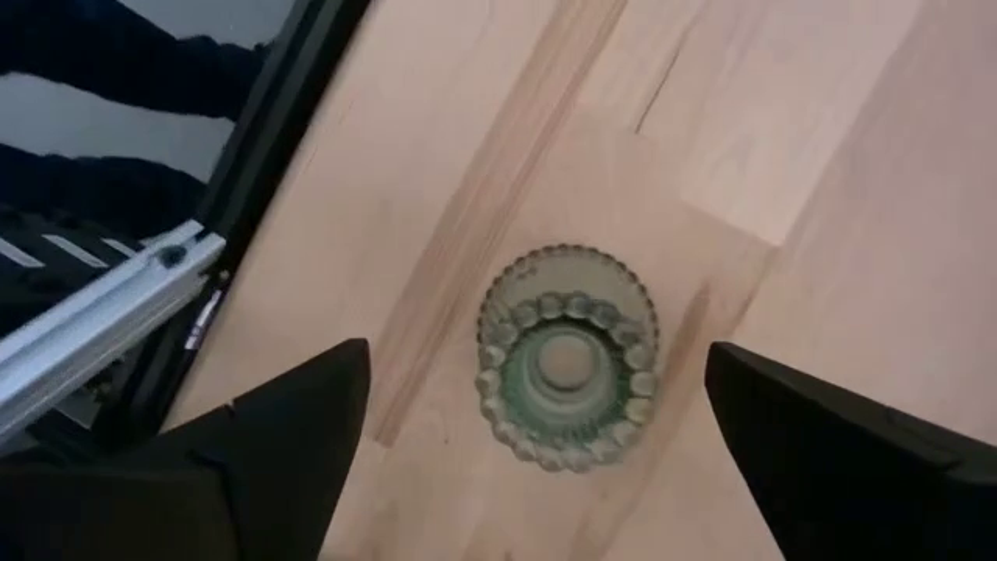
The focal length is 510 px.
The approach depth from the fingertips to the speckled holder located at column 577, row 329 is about 4.5 cm.
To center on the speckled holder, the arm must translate right.
